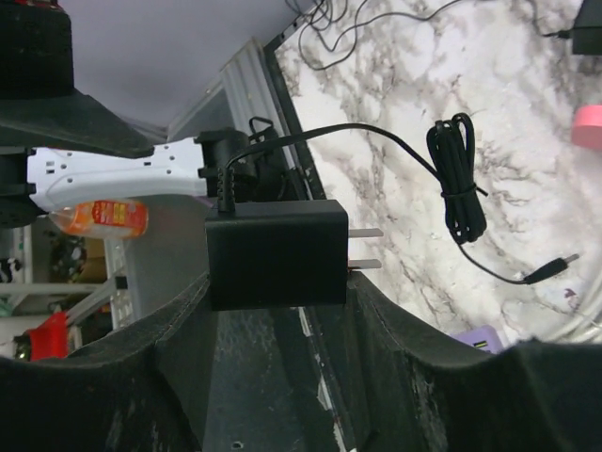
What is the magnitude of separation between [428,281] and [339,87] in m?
0.306

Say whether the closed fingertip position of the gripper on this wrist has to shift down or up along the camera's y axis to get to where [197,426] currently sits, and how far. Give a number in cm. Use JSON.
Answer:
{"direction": "down", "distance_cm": 3.2}

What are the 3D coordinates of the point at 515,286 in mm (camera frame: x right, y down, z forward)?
(217, 59, 374)

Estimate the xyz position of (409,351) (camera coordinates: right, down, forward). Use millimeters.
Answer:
(19, 22, 66)

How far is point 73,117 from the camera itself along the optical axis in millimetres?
178

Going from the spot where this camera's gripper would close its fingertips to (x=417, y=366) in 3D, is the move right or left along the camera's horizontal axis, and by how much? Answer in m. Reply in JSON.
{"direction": "right", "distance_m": 0.022}

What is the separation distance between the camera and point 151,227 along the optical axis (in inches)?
31.09

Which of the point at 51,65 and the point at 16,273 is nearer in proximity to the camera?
the point at 51,65

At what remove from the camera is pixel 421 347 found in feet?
0.231

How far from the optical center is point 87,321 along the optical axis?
91.8cm

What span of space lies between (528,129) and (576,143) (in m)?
0.063

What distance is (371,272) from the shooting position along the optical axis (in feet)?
1.558

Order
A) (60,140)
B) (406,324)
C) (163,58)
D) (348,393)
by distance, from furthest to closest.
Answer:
(163,58), (348,393), (60,140), (406,324)

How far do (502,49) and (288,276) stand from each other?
1.391 ft

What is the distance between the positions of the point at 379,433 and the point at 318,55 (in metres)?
0.587

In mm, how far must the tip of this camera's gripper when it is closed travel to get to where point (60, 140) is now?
121

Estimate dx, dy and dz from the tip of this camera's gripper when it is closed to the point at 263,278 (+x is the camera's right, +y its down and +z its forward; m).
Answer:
(-0.008, -0.003, -0.023)

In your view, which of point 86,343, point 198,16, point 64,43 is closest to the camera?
point 64,43

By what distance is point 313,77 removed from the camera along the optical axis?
0.574 meters

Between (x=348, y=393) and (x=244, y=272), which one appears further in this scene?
(x=348, y=393)

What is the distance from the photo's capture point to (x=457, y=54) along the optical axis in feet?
1.444

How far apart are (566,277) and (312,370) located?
32.2 centimetres

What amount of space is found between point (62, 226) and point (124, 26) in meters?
0.384

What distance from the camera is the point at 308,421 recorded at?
49.9cm

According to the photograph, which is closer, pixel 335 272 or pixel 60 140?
pixel 335 272

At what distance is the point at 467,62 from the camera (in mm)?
432

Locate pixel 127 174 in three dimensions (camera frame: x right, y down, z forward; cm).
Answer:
(-20.7, -6.3, 43.0)
